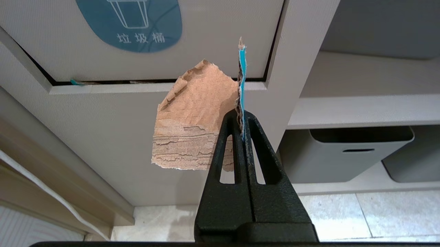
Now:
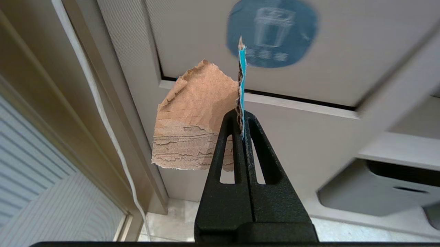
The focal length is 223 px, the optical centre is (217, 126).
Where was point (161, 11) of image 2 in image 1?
out of view
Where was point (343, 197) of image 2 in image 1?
[303, 170]
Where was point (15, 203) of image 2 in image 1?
out of view
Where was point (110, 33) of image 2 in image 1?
out of view
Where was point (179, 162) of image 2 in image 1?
moved
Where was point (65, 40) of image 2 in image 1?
out of view
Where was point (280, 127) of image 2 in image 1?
hidden
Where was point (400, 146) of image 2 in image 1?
[333, 110]
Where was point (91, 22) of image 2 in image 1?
out of view
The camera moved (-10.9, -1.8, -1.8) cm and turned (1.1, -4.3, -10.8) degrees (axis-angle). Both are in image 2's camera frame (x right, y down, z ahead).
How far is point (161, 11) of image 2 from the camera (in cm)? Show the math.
Match in image 1: out of view, so can't triangulate
Estimated depth: about 24.7 cm
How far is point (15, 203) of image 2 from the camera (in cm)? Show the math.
Match in image 1: out of view, so can't triangulate
Estimated depth: about 30.8 cm
